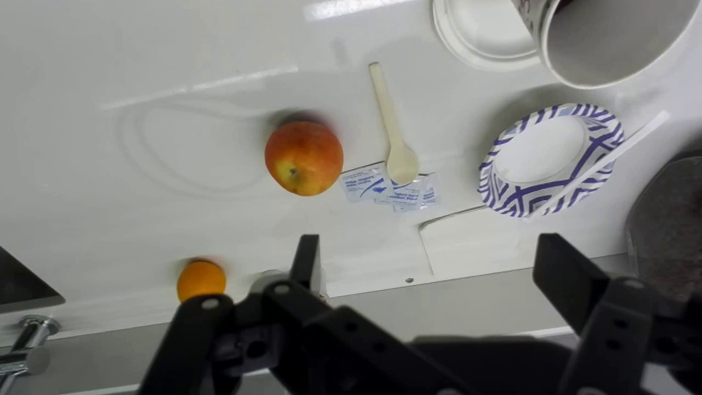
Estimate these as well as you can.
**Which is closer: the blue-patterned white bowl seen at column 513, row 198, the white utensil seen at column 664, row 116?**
The white utensil

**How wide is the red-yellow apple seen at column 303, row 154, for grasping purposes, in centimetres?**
About 7.5 centimetres

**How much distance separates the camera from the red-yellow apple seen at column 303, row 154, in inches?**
About 14.6 inches

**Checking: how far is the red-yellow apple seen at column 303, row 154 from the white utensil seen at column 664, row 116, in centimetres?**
About 34.4 centimetres

